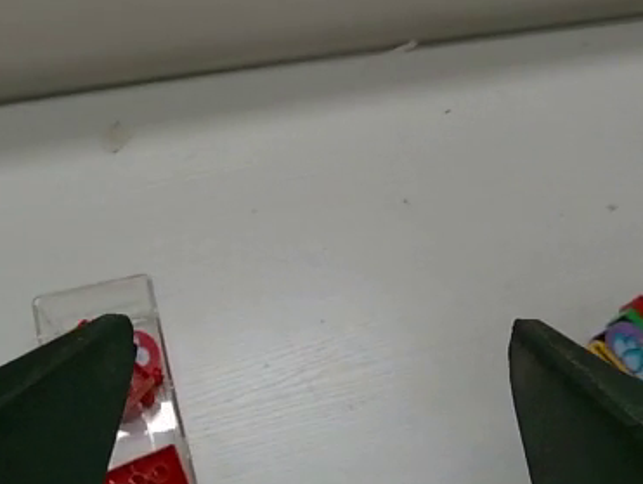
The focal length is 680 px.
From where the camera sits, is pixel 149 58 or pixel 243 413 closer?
pixel 243 413

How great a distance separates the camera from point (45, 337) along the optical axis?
1.647 ft

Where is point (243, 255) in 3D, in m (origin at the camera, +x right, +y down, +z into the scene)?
(-0.065, 0.012, 0.577)

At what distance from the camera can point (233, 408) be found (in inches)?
20.43

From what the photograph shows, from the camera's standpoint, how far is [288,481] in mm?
501

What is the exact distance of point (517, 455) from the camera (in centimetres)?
53.3

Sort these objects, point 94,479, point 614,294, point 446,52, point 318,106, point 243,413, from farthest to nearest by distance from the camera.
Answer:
point 446,52 → point 318,106 → point 614,294 → point 243,413 → point 94,479

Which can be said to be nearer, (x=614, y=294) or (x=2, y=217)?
(x=2, y=217)

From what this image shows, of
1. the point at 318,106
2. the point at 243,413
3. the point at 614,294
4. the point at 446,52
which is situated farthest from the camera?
the point at 446,52

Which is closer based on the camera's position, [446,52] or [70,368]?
[70,368]

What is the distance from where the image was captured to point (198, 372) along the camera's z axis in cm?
52.8

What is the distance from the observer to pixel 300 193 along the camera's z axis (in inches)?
24.04

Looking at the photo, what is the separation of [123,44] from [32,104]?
0.10 m

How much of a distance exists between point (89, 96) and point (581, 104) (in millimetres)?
490

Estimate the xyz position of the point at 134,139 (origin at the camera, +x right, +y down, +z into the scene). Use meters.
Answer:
(-0.166, -0.091, 0.613)

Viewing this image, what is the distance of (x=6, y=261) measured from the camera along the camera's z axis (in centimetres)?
54.7

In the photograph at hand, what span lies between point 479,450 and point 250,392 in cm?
18.6

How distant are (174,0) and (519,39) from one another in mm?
374

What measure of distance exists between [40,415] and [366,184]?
1.736ft

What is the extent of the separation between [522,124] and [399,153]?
0.14 meters

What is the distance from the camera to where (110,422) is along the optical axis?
0.14 metres

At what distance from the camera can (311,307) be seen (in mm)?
564

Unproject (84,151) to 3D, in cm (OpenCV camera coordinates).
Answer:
(-20.7, -7.8, 60.0)
